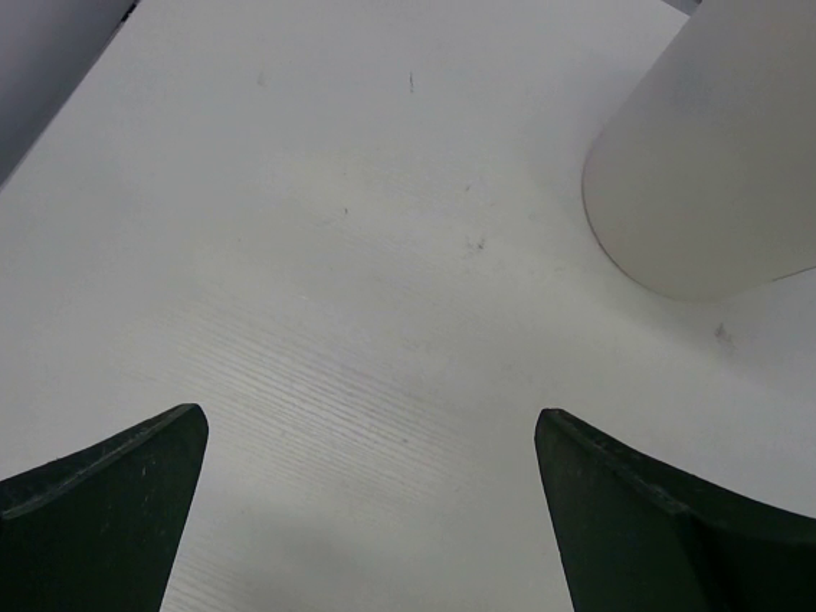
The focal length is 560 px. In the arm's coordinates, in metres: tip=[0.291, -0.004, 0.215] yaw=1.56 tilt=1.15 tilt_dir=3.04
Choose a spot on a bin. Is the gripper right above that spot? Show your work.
Bin: pixel (730, 159)
Spot straight below the gripper: (318, 465)
Error right in the image ≈ 0.183 m
Error up in the image ≈ 0.139 m
Image right, in the arm's axes = (cos(yaw), sin(yaw)) = (cos(1.56), sin(1.56)) = (0.011, 1.000)
Image up, in the arm's axes = (-sin(yaw), cos(yaw)) = (-1.000, 0.011)
Move = error right × image right + error up × image up = 0.183 × (0.011, 1.000) + 0.139 × (-1.000, 0.011) = (-0.137, 0.185) m
Goal = tip + move = (0.291, -0.004) + (-0.137, 0.185) = (0.154, 0.181) m
Distance to move = √((-0.137)² + 0.185²) = 0.230 m
Lined up (within 0.02 m)? 0.230 ≥ 0.02, so no
